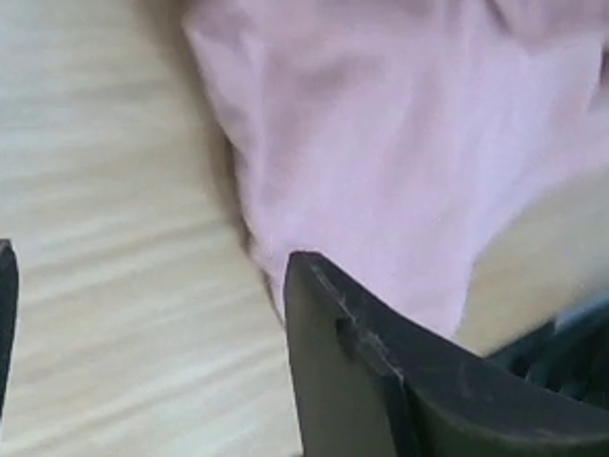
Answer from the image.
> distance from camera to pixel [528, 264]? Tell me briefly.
The depth is 45.4 cm.
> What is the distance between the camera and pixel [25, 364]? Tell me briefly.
About 22.7 cm.
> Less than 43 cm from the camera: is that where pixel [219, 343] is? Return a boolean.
true
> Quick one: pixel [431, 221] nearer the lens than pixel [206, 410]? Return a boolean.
false
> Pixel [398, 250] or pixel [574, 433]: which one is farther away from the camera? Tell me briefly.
The farther one is pixel [398, 250].
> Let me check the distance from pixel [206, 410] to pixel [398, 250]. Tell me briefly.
Somewhere around 10.6 cm.
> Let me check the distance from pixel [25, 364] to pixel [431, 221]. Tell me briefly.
Best guess: 19.2 cm.
